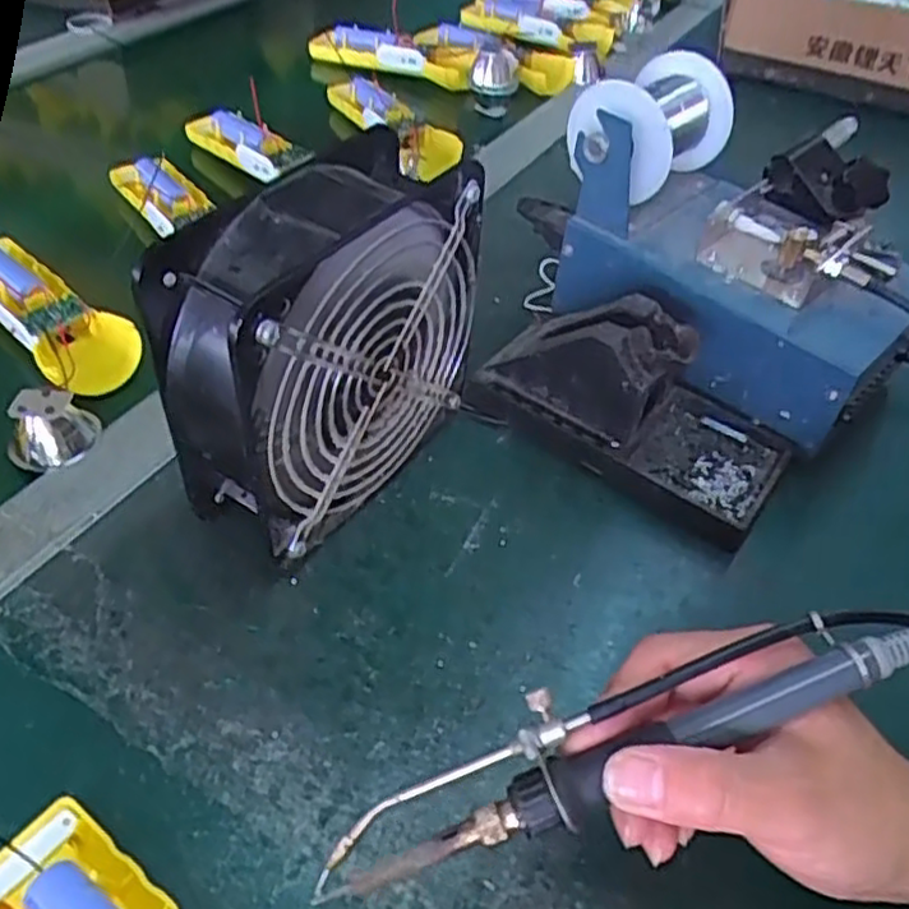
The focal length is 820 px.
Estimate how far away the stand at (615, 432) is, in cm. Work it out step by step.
Edge pixels: (522, 330), (778, 480)
Actual span ≈ 15.4 cm
Span in the image = √((778 − 522)² + (480 − 330)²) = 297 px
Distance = focal length × actual span / span in the image = 820 × 15.4 / 297 = 42.5 cm
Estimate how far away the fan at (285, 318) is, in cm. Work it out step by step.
Edge pixels: (311, 159), (311, 552)
Actual span ≈ 17.8 cm
Span in the image = 552 − 159 = 393 px
Distance = focal length × actual span / span in the image = 820 × 17.8 / 393 = 37.1 cm
